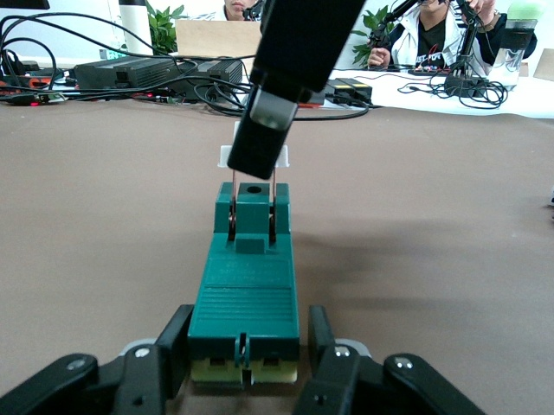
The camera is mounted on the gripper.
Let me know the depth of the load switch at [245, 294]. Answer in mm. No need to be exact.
147 millimeters
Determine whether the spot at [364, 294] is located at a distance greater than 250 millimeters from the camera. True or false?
False
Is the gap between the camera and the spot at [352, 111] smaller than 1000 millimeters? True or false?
True
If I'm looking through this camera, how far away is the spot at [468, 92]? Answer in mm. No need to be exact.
791 millimeters
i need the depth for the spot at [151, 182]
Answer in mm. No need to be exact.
315 millimeters
